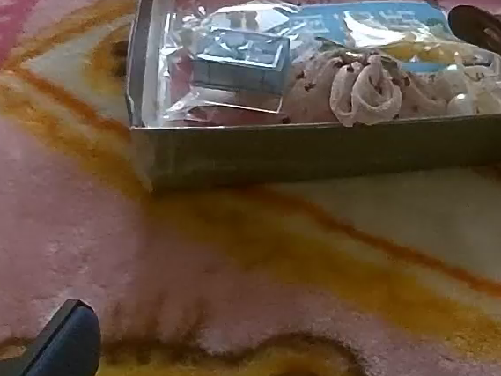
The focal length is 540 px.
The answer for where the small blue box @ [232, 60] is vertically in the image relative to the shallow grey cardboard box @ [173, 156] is up.
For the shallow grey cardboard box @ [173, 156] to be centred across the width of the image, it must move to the right.
